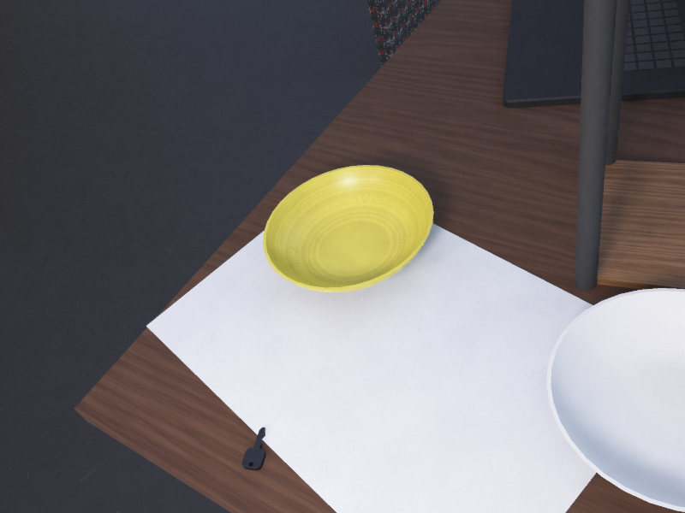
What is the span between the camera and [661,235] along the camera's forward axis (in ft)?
2.020

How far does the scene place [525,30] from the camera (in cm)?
89.7

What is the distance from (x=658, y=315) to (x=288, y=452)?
1.077 feet

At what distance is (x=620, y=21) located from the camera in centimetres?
57.6

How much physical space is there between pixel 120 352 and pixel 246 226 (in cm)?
110.3

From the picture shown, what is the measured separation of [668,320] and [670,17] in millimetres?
488

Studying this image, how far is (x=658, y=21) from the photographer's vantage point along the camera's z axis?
838 mm

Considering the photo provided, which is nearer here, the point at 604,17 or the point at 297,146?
the point at 604,17

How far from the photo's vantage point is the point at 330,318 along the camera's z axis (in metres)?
0.650

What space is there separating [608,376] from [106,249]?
177.7cm

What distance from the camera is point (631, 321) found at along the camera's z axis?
54.6cm

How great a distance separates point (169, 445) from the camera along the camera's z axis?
59.6cm

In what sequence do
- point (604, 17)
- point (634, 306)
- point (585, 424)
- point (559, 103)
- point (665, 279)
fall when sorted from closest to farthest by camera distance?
1. point (604, 17)
2. point (585, 424)
3. point (634, 306)
4. point (665, 279)
5. point (559, 103)

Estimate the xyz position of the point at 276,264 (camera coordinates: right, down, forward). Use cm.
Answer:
(-6.7, 0.8, 67.1)

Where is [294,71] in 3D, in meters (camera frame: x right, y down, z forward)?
(-0.180, -0.701, 2.496)

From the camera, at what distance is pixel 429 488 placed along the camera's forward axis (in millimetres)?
513

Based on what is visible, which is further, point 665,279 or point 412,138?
point 412,138

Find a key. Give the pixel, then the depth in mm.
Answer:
[255,453], 564 mm
